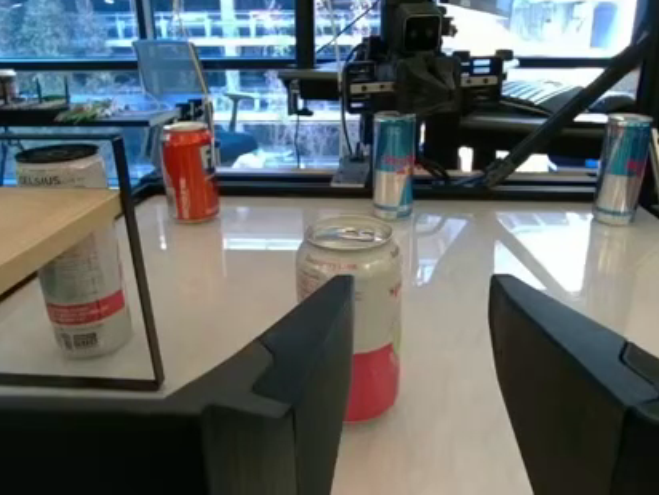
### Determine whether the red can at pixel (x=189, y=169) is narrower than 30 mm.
No.

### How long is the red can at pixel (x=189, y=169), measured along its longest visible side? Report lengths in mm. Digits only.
126

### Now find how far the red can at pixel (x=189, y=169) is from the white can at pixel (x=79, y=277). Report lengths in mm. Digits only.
284

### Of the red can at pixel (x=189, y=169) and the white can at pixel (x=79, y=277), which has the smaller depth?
white can

